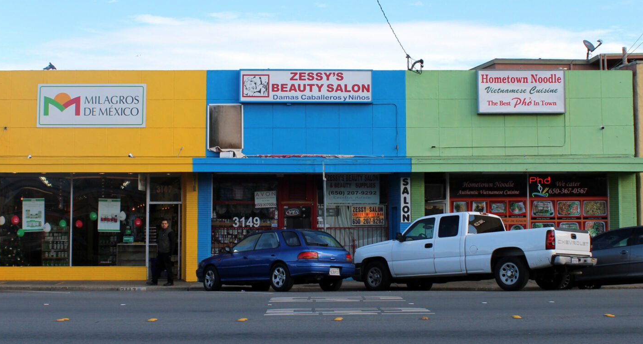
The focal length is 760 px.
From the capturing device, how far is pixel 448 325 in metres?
9.56

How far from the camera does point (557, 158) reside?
19985 millimetres

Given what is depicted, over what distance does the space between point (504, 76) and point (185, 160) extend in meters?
8.96

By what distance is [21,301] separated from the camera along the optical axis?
13.1 meters

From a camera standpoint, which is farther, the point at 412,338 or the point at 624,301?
the point at 624,301

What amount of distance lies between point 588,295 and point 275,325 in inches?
256

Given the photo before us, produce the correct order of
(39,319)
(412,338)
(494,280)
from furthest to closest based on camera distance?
(494,280) → (39,319) → (412,338)

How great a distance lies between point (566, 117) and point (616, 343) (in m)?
13.6

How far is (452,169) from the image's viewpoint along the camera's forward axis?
19.9m

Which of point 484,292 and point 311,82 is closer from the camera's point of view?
point 484,292

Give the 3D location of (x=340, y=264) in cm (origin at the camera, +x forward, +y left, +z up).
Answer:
(1625, -41, -199)

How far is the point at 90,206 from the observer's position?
67.4 ft

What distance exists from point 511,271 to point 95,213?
37.4ft

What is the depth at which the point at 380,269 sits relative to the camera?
1676 cm

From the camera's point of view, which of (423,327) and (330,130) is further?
(330,130)

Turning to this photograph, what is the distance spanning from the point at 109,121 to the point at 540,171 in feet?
38.3

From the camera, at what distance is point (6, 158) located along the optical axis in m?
20.1

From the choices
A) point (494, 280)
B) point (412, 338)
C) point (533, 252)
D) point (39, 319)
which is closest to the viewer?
point (412, 338)

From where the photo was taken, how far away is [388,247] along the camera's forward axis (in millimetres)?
16609

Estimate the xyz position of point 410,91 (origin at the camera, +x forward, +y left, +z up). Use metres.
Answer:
(20.83, -2.46, 2.22)

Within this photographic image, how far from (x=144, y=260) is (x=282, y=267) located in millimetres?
6007

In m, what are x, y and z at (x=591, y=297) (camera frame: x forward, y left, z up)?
(12.88, -4.57, -2.12)

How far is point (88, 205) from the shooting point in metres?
20.5
